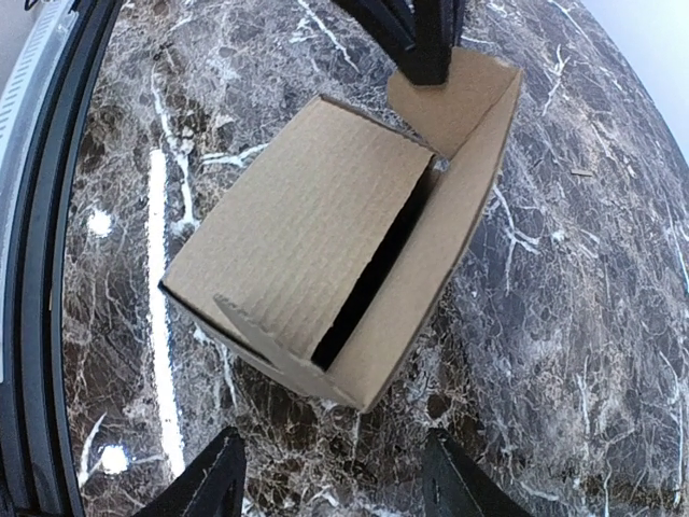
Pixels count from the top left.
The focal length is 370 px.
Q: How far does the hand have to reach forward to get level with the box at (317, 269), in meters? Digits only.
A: 0.046
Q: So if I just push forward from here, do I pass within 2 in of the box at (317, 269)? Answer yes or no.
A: Yes.
